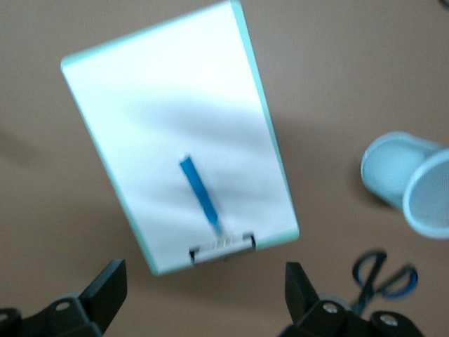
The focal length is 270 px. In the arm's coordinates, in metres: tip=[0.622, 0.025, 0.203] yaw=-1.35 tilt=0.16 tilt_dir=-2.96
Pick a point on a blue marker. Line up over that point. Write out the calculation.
Blue marker: at (187, 166)
Where the gripper would land: (217, 174)
Gap right in the image: about -0.037 m
Gap up in the image: about 0.012 m
Image right, in the arm's axes = (cos(yaw), sin(yaw)) = (cos(-1.35), sin(-1.35)) = (0.219, -0.976)
Image up, in the arm's axes = (-sin(yaw), cos(yaw)) = (0.976, 0.219)
Move = gap right * image right + gap up * image up = -0.037 * (0.219, -0.976) + 0.012 * (0.976, 0.219) = (0.004, 0.039) m
New position = tip + move = (0.622, 0.025) + (0.004, 0.039) = (0.626, 0.064) m
Length of the move = sqrt(0.004^2 + 0.039^2) = 0.039 m
Lined up before the move (within 0.02 m)? 0.039 >= 0.02, so no
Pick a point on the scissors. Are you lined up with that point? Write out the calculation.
Scissors: at (407, 272)
Where the gripper would land: (217, 174)
Gap right in the image: about 0.280 m
Gap up in the image: about -0.152 m
Image right, in the arm's axes = (cos(yaw), sin(yaw)) = (cos(-1.35), sin(-1.35)) = (0.219, -0.976)
Image up, in the arm's axes = (-sin(yaw), cos(yaw)) = (0.976, 0.219)
Move = gap right * image right + gap up * image up = 0.280 * (0.219, -0.976) + (-0.152) * (0.976, 0.219) = (-0.087, -0.307) m
New position = tip + move = (0.622, 0.025) + (-0.087, -0.307) = (0.535, -0.282) m
Length of the move = sqrt((-0.087)^2 + (-0.307)^2) = 0.319 m
Lined up (within 0.02 m)? 0.319 >= 0.02, so no
